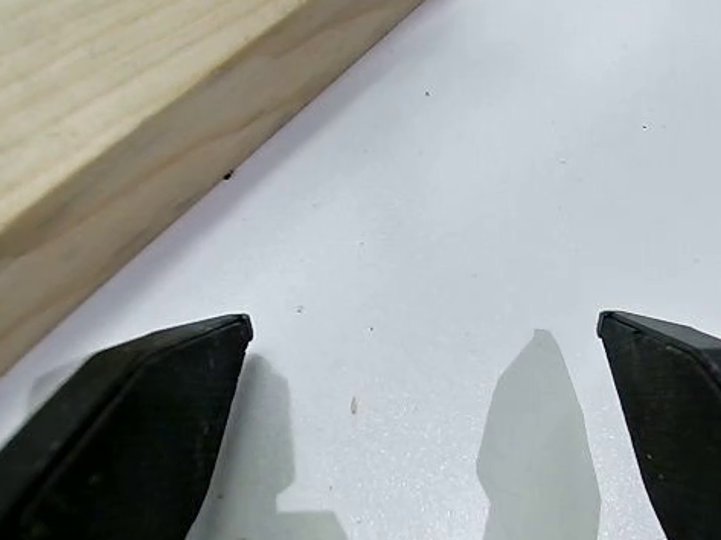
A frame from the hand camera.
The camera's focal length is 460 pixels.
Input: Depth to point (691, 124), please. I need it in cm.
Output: 15.0 cm
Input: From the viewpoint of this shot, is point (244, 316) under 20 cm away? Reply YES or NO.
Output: YES
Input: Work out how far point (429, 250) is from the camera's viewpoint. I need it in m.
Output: 0.126 m
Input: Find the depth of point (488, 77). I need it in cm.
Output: 16.0 cm
